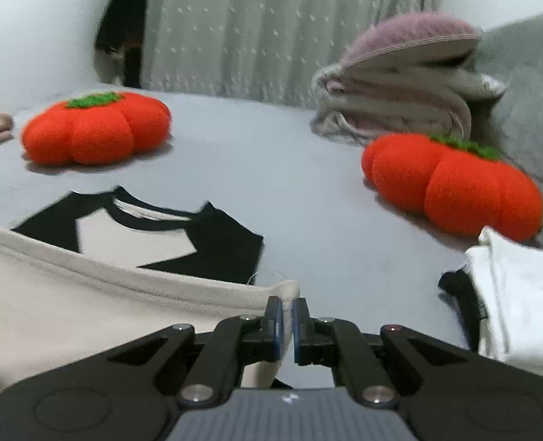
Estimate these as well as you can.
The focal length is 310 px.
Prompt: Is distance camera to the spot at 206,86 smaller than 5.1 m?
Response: Yes.

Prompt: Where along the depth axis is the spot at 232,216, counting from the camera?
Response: 0.424 m.

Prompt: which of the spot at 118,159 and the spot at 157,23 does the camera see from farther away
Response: The spot at 157,23.

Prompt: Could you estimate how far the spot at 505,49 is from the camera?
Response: 0.754 m.

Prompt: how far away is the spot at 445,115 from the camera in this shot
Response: 0.787 m.

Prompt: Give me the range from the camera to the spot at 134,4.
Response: 1.928 m.

